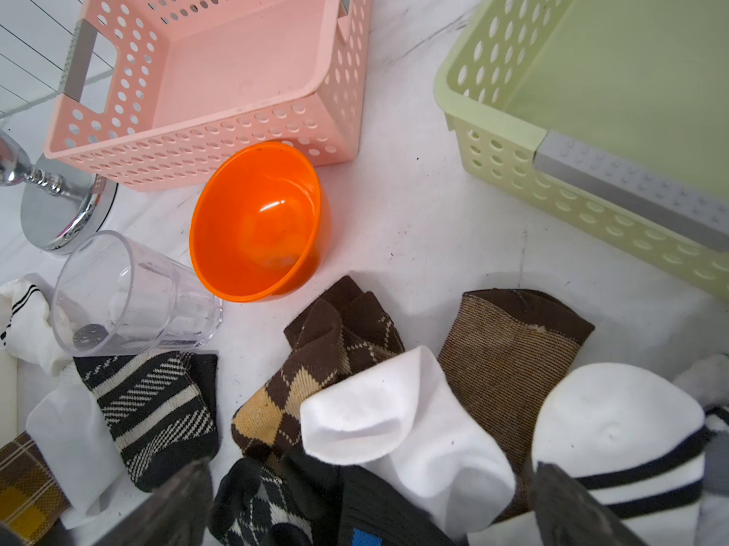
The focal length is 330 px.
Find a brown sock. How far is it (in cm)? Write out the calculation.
Position in the image: (357, 326)
Edge pixels: (233, 438), (380, 306)
Size in pixels = sqrt((380 - 233)^2 + (438 - 306)^2) = 198 px
Physical size ≈ 12.6 cm
Distance = focal length * physical size / size in pixels = 330 * 12.6 / 198 = 21.0 cm
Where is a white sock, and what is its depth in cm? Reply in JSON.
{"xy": [390, 420], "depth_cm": 17.7}
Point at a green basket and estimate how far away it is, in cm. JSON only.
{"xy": [707, 95], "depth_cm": 19.7}
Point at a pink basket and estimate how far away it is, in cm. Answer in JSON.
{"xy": [232, 74], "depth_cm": 35.6}
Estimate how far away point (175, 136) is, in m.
0.256
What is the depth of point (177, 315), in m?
0.252
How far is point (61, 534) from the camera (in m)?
0.310
